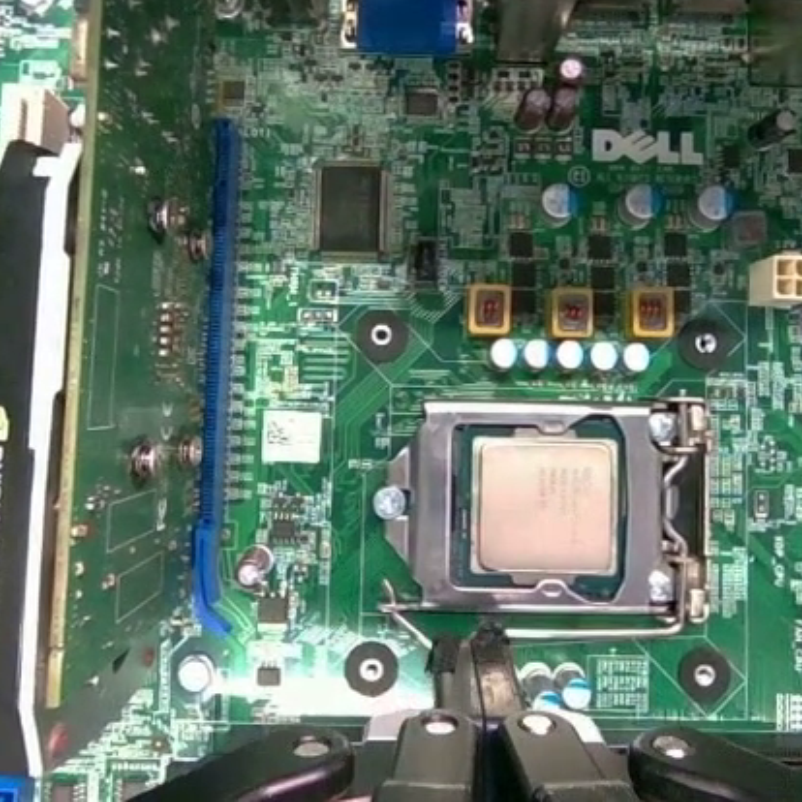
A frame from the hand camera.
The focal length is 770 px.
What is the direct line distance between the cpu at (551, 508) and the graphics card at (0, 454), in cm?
11.1 cm.
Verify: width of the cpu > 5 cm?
No.
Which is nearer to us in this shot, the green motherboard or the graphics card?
The graphics card.
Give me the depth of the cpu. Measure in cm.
17.0 cm.
